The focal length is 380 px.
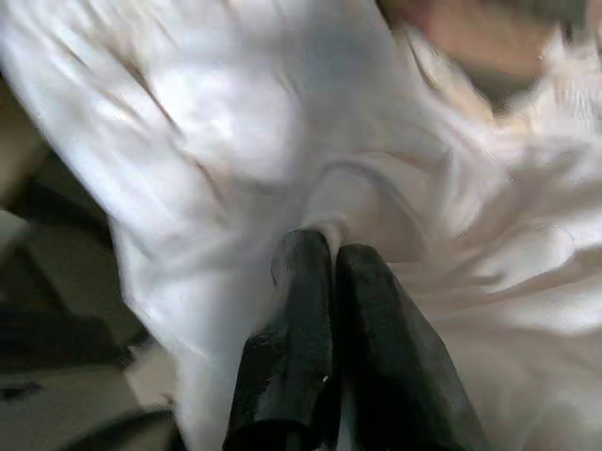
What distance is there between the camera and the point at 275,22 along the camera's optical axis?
0.516ft

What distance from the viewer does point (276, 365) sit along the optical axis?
0.187 ft

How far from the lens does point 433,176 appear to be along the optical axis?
13.2 cm

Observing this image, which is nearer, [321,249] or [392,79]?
[321,249]

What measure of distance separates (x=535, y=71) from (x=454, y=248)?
89mm

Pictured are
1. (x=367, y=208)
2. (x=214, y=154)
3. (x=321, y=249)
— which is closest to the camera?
(x=321, y=249)

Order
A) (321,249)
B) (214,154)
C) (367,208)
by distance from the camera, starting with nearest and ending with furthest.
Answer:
1. (321,249)
2. (367,208)
3. (214,154)

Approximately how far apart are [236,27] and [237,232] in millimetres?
86

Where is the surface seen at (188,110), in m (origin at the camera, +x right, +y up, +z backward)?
(-0.047, 0.046, -0.162)

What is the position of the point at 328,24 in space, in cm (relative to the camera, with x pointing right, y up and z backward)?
(1.2, 7.9, -15.5)

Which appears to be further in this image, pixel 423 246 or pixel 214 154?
pixel 214 154

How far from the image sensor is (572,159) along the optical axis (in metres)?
0.145

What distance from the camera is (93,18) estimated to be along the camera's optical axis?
6.62 inches

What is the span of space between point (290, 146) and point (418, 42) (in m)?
0.068

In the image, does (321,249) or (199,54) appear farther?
(199,54)

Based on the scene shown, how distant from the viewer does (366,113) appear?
0.148 m

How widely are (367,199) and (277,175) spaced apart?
45mm

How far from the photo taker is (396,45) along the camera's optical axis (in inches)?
6.06

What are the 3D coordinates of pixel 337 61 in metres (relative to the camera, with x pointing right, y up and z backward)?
(0.016, 0.064, -0.154)

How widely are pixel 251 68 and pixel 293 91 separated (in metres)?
0.021

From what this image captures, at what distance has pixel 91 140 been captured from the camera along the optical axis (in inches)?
6.38

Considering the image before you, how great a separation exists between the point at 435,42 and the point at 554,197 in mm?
76

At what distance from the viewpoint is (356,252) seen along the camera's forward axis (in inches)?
3.35
